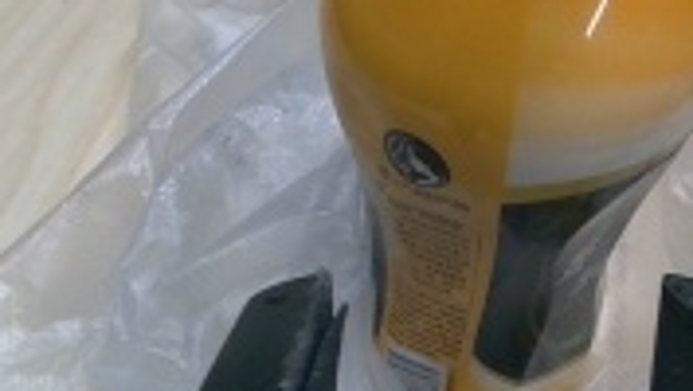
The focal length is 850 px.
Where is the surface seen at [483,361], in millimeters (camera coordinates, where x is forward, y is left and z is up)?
(168, -28, -34)

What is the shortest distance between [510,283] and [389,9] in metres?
0.055

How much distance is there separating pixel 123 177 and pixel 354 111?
0.082 meters

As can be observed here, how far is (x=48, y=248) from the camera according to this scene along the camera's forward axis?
0.598 ft

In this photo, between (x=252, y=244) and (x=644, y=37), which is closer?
(x=644, y=37)

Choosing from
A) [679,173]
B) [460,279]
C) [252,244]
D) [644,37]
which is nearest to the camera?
[644,37]

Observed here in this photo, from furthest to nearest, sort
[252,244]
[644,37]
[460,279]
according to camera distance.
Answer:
[252,244] > [460,279] > [644,37]

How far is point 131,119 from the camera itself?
27.6cm

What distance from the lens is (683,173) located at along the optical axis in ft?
0.829

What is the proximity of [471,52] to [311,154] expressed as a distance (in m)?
0.082

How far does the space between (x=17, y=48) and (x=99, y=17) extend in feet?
0.095

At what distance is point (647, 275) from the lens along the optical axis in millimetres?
232

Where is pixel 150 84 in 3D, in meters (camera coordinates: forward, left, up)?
(0.274, 0.060, 0.034)

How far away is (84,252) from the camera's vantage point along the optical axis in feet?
0.596

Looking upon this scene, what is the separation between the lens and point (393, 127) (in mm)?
119

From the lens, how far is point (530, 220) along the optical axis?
4.90 inches

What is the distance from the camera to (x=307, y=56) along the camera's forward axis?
21.3 cm

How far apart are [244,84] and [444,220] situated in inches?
3.44

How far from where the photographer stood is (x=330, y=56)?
123 millimetres

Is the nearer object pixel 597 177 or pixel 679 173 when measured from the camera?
pixel 597 177

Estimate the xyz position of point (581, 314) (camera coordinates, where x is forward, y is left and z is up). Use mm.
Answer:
(170, -48, -25)

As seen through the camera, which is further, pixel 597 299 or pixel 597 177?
pixel 597 299
